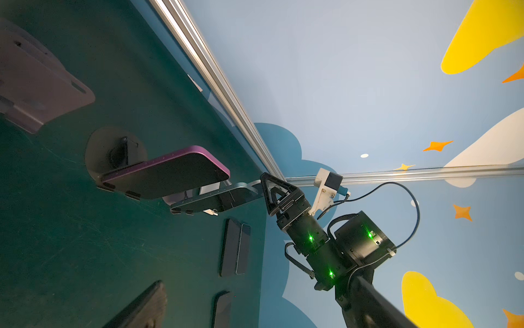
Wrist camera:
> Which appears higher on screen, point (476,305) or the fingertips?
the fingertips
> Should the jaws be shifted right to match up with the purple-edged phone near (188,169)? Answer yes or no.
no
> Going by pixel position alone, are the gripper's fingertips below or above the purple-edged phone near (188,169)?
below
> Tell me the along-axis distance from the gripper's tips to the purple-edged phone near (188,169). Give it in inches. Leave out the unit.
5.1
